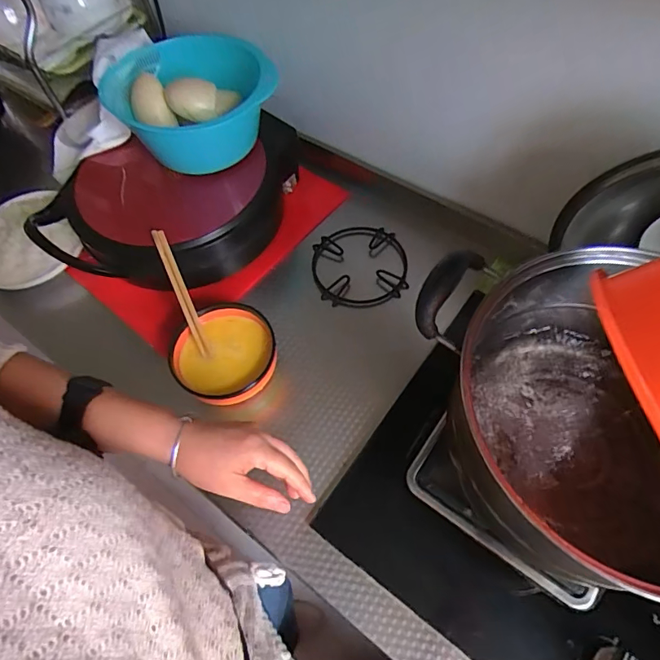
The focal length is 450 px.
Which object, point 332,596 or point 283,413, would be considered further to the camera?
point 283,413

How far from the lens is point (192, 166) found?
0.65 meters

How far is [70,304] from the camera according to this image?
726 millimetres

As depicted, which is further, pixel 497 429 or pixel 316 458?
pixel 316 458

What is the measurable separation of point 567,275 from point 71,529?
0.45 meters

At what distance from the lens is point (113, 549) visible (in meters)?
0.25

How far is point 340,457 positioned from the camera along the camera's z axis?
58.2 centimetres

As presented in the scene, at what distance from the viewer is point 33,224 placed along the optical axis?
0.61 meters

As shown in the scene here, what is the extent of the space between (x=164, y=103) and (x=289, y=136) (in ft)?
0.69

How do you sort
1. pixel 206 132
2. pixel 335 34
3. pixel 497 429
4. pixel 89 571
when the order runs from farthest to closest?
pixel 335 34 > pixel 206 132 > pixel 497 429 > pixel 89 571

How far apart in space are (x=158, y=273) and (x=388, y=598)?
495 millimetres

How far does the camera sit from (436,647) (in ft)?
1.57

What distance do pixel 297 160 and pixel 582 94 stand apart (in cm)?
45.0

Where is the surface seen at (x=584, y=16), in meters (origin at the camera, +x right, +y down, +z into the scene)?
(0.237, -0.291, 0.421)

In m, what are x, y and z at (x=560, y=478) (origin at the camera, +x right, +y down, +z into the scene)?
(0.250, 0.162, 0.494)

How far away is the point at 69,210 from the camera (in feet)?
2.19

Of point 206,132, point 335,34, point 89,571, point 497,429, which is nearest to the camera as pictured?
point 89,571

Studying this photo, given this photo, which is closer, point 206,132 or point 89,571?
point 89,571

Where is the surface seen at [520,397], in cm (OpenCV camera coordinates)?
(20.7, 7.3, 49.3)

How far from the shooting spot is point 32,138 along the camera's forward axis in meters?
0.97

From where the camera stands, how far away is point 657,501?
445mm

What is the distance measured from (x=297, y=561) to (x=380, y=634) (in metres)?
0.12

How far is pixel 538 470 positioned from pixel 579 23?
0.44 metres
